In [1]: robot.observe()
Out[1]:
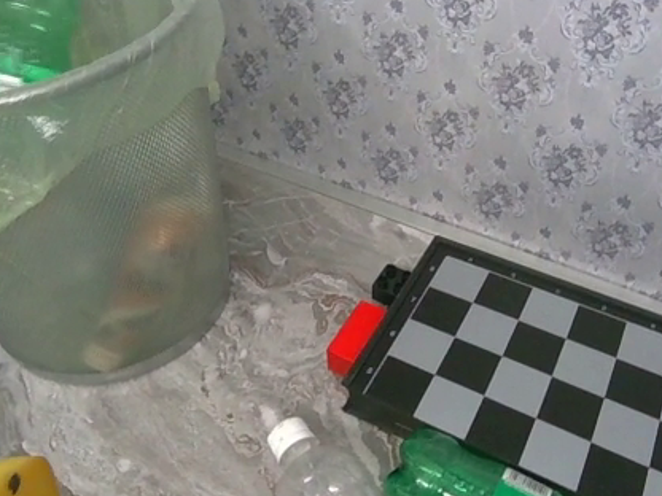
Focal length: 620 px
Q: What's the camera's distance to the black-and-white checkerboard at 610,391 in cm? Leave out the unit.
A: 45.3
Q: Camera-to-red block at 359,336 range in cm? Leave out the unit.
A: 50.9
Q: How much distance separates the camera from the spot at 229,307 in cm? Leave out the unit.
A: 57.8
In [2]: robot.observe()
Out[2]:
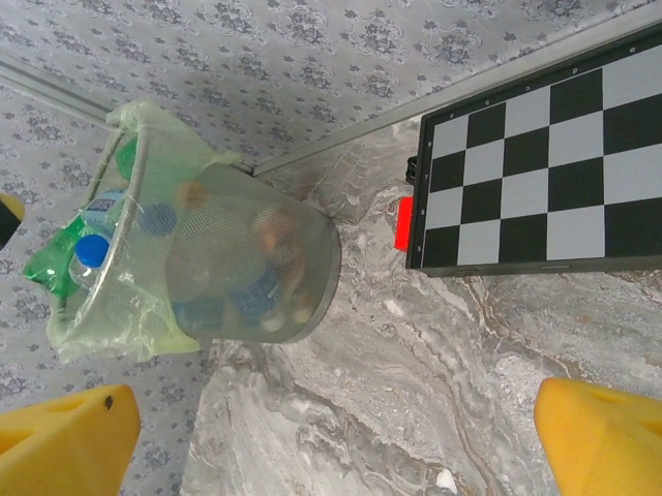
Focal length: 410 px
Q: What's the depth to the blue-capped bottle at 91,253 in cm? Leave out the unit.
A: 41.4
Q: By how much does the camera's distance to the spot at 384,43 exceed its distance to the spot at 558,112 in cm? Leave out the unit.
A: 13.2
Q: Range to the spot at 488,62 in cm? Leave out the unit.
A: 47.2
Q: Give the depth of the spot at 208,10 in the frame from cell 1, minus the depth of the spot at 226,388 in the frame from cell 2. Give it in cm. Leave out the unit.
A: -29.0
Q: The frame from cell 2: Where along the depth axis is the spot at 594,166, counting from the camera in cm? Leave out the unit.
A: 30.7
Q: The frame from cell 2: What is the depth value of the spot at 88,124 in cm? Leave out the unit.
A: 71.0
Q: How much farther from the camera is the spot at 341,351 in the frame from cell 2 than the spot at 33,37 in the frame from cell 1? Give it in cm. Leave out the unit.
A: 7.1
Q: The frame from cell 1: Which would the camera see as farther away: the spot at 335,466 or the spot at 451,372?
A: spot at 451,372
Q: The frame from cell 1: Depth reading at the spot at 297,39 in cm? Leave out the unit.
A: 61.6
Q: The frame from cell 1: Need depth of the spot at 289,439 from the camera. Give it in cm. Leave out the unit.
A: 43.2
